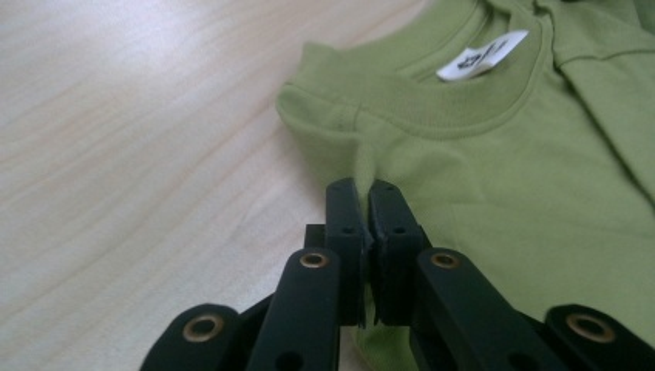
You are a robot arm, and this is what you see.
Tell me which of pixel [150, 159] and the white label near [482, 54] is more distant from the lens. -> the white label near [482, 54]
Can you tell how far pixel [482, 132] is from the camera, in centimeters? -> 14 centimeters
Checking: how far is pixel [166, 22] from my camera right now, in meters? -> 0.16 meters
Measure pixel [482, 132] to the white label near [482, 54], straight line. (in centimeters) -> 4 centimeters
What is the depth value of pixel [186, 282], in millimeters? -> 107 millimeters
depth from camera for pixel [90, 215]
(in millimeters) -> 114 millimeters
